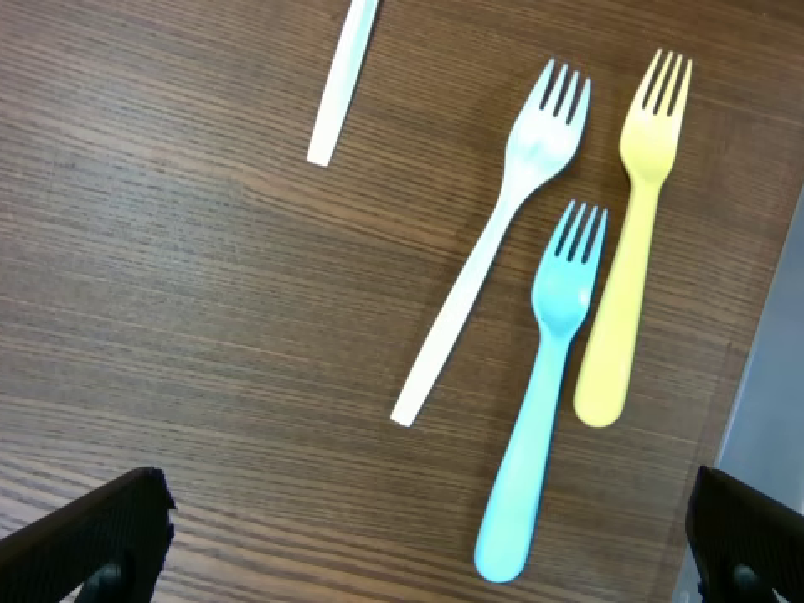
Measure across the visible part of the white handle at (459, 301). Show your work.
Real size ≈ 10.2 cm
Opposite edges: (399, 423), (509, 203)
Apparent size = √((509 − 399)² + (423 − 203)²) = 246 px
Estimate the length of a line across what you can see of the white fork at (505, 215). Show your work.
Real size ≈ 16.5 cm
Opposite edges: (402, 423), (577, 72)
Apparent size = √((577 − 402)² + (423 − 72)²) = 392 px
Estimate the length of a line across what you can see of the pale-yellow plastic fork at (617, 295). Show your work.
Real size ≈ 16.7 cm
Opposite edges: (592, 426), (666, 53)
Apparent size = √((666 − 592)² + (426 − 53)²) = 380 px
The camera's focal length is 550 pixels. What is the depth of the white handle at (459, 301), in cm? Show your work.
Depth = focal length × real size ÷ apparent size = 550 × 10.2 ÷ 246 = 22.8 cm
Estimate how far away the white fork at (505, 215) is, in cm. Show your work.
Depth = focal length × real size ÷ apparent size = 550 × 16.5 ÷ 392 = 23.2 cm
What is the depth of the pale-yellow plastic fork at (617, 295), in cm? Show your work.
Depth = focal length × real size ÷ apparent size = 550 × 16.7 ÷ 380 = 24.2 cm
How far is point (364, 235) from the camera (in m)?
0.22
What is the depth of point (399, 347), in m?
0.22
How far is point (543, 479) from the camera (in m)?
0.23
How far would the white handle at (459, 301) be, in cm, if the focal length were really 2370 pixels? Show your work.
Depth = focal length × real size ÷ apparent size = 2370 × 10.2 ÷ 246 = 98.3 cm
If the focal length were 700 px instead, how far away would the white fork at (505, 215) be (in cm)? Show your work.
Depth = focal length × real size ÷ apparent size = 700 × 16.5 ÷ 392 = 29.5 cm
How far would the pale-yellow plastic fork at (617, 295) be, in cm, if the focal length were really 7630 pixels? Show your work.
Depth = focal length × real size ÷ apparent size = 7630 × 16.7 ÷ 380 = 335.3 cm
